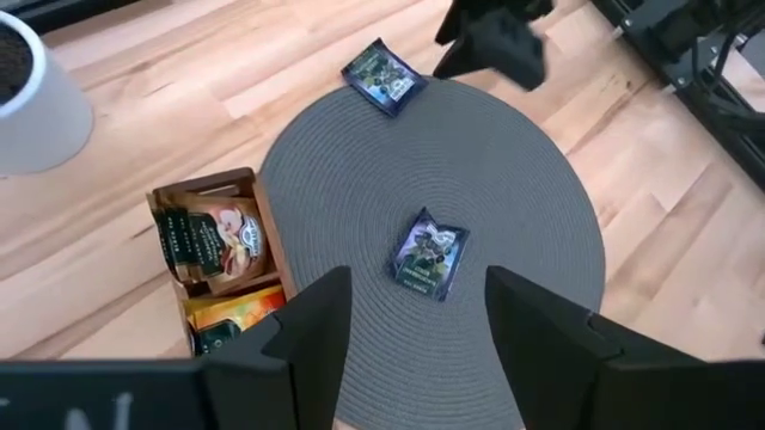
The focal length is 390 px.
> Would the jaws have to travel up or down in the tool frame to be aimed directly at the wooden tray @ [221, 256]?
Down.
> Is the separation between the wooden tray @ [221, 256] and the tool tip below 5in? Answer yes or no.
No.
